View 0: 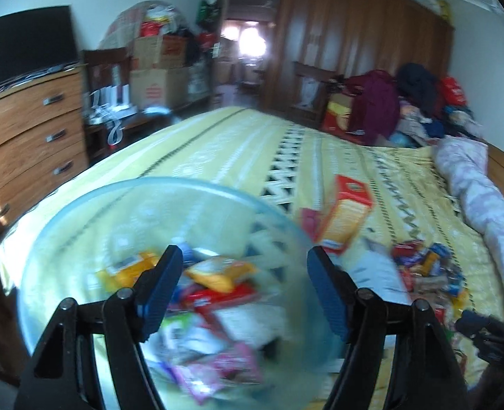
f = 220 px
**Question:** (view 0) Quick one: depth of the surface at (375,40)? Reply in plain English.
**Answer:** That's 133.3 cm.

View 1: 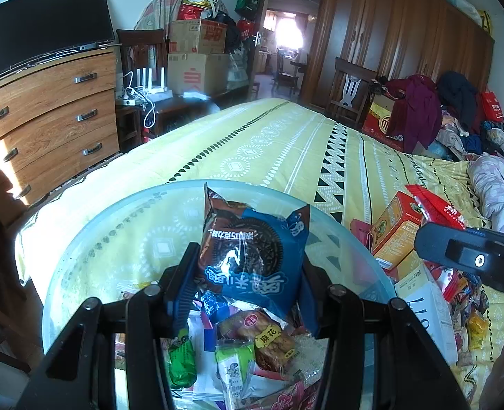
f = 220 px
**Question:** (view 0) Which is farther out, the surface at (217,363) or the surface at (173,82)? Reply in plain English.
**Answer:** The surface at (173,82) sits farther back.

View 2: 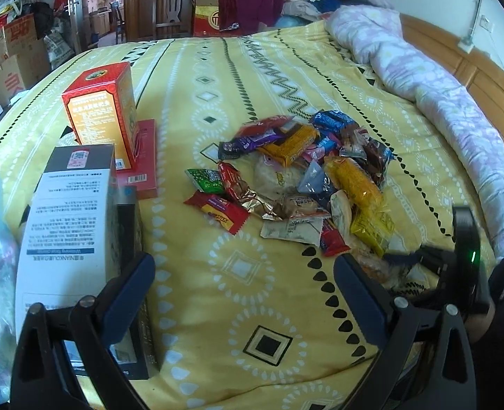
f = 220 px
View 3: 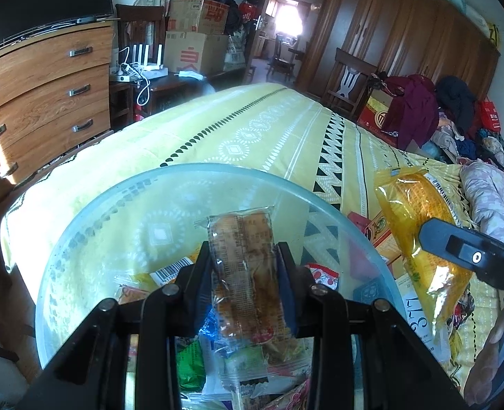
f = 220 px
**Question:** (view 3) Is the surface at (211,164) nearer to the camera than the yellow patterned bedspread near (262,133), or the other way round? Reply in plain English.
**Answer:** The surface at (211,164) is closer to the camera.

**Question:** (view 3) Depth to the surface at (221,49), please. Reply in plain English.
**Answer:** Looks like 132.7 cm.

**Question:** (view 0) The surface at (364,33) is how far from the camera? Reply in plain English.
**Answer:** That's 132.7 cm.

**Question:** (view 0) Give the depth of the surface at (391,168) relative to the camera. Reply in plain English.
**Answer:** Somewhere near 102.9 cm.

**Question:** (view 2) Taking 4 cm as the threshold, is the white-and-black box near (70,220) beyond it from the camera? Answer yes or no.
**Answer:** yes

